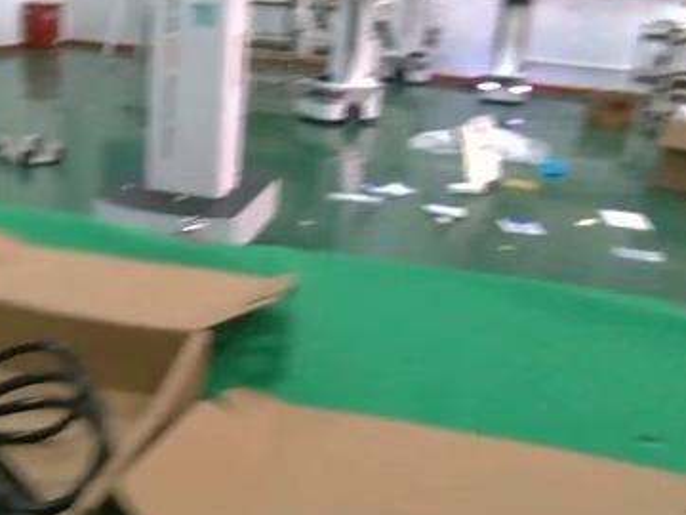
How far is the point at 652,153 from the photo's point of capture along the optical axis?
556.0cm

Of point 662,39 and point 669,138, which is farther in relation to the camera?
point 662,39

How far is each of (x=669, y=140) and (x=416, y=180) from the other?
5.197ft

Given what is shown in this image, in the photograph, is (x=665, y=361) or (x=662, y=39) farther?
(x=662, y=39)

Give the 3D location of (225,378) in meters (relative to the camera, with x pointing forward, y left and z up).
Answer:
(0.519, 0.083, -0.085)

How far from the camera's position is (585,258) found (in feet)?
10.928

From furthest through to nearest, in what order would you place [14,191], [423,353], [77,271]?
[14,191] → [77,271] → [423,353]

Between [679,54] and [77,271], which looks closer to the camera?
[77,271]

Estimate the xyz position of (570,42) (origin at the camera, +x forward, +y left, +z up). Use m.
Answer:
(6.406, -1.863, 1.771)

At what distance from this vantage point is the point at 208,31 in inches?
97.00

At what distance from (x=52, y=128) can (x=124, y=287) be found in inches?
175.98

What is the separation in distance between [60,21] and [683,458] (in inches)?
289.78

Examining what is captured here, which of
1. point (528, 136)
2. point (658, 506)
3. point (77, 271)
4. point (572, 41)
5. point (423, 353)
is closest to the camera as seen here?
point (658, 506)

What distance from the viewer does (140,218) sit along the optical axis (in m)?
2.436

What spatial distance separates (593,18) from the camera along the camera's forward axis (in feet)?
20.785

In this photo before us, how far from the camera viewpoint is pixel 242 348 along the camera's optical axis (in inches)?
22.27

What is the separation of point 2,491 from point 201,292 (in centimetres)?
29.7

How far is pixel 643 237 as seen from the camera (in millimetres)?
3692

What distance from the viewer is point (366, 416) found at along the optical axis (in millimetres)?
487

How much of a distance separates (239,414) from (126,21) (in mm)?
7015

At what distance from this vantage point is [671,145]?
15.184 ft

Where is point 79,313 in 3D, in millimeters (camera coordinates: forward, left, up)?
(476, 174, -37)

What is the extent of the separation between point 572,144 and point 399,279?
5220mm
